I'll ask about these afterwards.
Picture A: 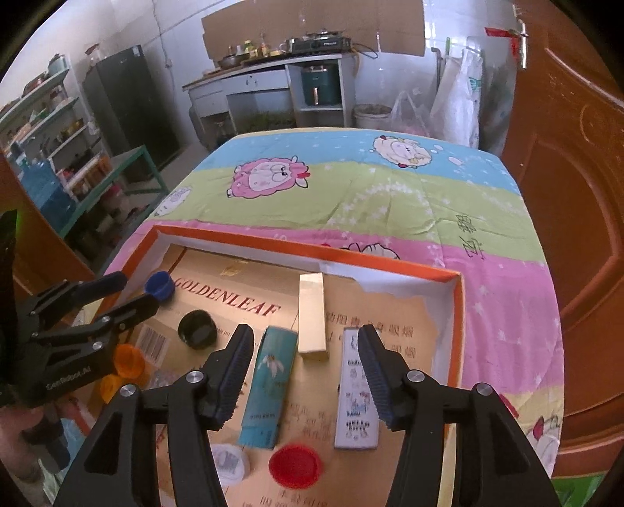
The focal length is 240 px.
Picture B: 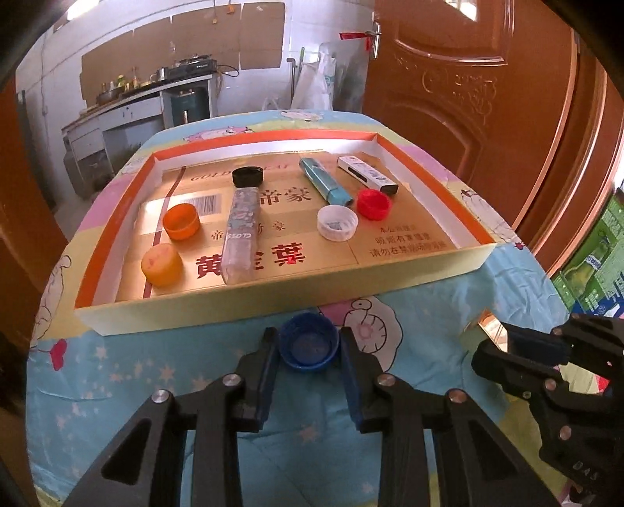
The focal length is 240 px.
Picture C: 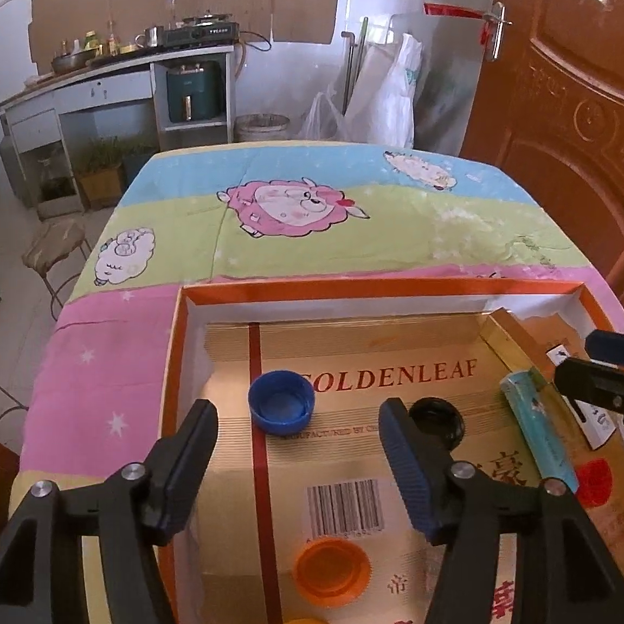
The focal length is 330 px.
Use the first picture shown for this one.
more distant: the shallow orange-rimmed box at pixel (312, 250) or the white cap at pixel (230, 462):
shallow orange-rimmed box
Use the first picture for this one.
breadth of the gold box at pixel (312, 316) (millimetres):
18
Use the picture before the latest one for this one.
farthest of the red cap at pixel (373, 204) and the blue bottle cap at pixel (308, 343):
red cap
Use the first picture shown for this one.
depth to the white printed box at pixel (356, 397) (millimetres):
124
